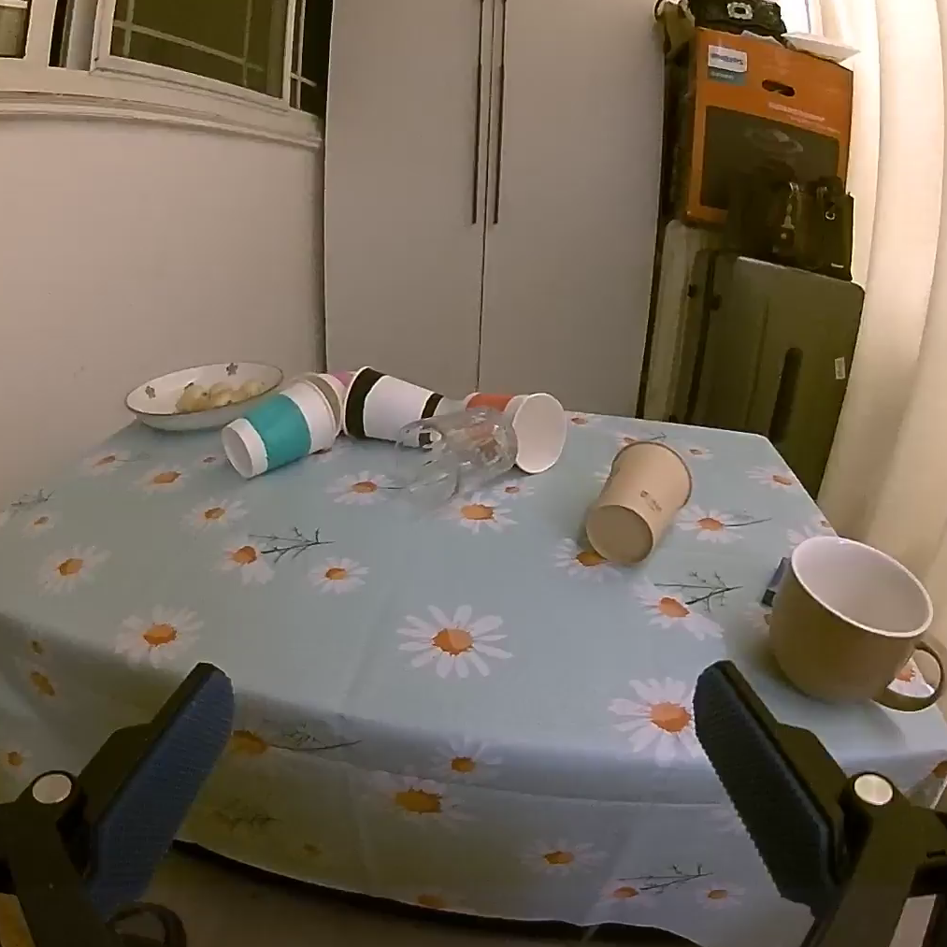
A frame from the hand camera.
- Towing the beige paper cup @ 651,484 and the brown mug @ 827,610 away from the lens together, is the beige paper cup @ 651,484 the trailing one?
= no
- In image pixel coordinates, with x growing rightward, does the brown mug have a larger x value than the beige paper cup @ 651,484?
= yes
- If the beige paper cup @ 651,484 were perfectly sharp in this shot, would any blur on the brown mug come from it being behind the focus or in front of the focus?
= in front of the focus
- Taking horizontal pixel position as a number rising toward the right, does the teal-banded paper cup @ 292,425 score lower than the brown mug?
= yes
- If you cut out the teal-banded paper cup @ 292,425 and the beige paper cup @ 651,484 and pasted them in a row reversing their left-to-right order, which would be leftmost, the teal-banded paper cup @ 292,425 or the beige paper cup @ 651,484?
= the beige paper cup
